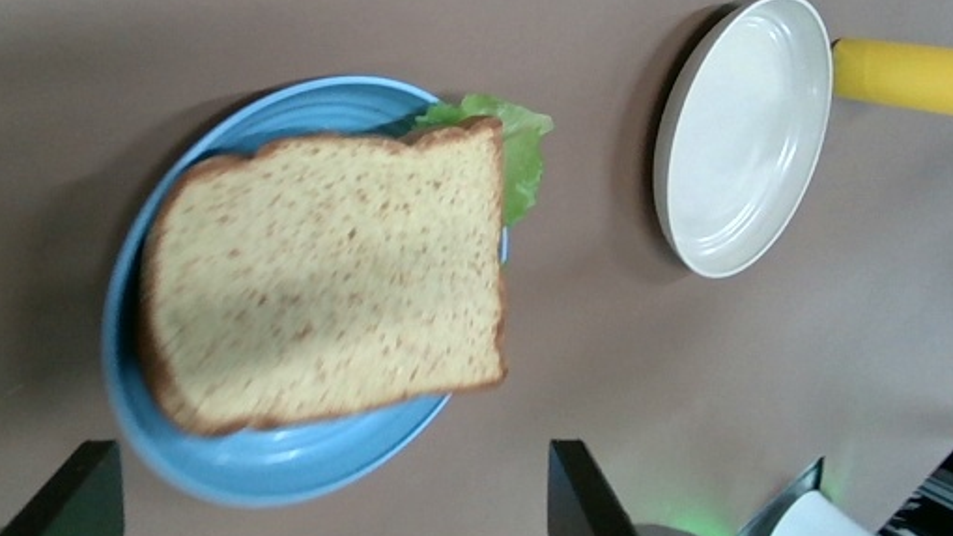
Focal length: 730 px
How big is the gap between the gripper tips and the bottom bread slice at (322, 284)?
about 13.9 centimeters
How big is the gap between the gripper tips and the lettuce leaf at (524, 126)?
about 21.9 centimeters
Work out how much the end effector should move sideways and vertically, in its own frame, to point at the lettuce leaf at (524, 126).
right: 7.8 centimeters / up: 7.3 centimeters
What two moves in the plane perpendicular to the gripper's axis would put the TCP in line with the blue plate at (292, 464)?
left: 3.4 centimeters / down: 9.0 centimeters
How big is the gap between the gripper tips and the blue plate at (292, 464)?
about 20.2 centimeters
